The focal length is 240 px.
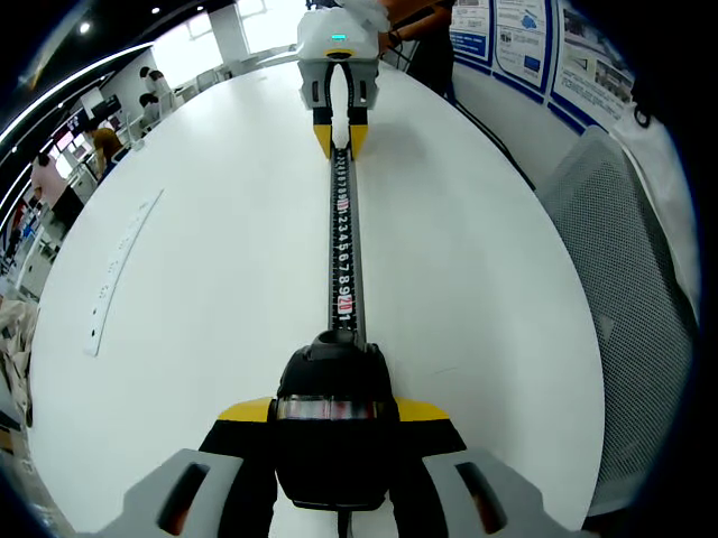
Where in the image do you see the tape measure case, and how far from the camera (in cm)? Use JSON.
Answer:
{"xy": [333, 420], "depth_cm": 6.8}

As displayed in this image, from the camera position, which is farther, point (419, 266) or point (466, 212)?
point (466, 212)

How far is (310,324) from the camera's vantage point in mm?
172

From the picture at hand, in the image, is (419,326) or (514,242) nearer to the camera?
(419,326)

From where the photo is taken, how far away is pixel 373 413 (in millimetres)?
71

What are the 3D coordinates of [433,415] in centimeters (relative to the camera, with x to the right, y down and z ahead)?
(3.5, 5.2, 8.0)

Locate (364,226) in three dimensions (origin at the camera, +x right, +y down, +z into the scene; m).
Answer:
(0.017, -0.052, 0.213)

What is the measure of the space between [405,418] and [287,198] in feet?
0.766

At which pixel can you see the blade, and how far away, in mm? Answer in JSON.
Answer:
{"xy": [342, 240], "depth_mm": 197}

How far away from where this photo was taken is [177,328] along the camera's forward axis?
177 millimetres

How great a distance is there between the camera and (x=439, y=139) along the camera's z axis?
0.970ft

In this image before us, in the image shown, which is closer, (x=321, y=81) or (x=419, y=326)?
(x=419, y=326)

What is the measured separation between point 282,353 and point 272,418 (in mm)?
84

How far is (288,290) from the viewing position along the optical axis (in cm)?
18.7

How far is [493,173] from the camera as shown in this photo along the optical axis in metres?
0.252

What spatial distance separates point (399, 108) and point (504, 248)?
0.361 metres

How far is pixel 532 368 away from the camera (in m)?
0.138

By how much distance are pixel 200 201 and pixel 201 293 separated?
152 mm

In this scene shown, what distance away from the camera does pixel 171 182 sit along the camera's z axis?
312mm
